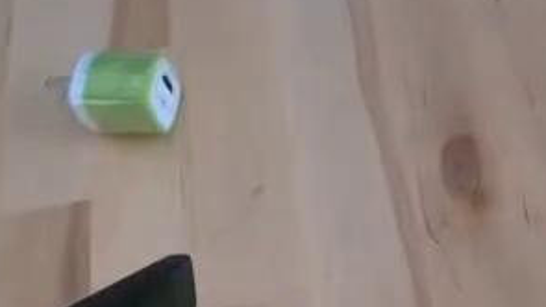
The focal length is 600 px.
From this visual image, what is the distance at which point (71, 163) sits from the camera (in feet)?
0.901

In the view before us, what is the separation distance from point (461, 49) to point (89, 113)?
158 mm

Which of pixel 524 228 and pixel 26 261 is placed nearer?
pixel 524 228

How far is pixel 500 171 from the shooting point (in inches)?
8.93

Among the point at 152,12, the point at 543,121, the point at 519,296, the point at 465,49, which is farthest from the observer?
the point at 152,12

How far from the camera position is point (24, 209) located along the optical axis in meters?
0.271

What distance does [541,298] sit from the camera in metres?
0.204

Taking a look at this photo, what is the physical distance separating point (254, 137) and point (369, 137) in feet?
0.161

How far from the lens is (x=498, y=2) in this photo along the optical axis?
25.8 centimetres

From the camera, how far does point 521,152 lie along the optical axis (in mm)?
228

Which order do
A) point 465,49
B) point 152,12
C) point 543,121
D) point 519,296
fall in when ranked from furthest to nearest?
point 152,12 → point 465,49 → point 543,121 → point 519,296

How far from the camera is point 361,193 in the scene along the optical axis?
23.7 cm

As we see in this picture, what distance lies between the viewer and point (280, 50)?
27.4 centimetres

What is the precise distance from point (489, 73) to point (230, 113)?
113 millimetres

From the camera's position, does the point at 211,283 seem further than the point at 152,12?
No

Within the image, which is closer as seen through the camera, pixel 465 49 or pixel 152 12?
pixel 465 49

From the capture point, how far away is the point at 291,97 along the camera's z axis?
0.863ft

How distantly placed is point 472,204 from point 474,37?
7.7cm

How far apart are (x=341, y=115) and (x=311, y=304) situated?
8.0 centimetres

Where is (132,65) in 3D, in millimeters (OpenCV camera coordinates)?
(-56, -36, 254)

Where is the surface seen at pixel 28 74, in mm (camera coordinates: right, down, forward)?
(-115, -37, 301)

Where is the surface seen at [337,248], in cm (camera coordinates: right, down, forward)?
(2.6, 3.7, 23.0)
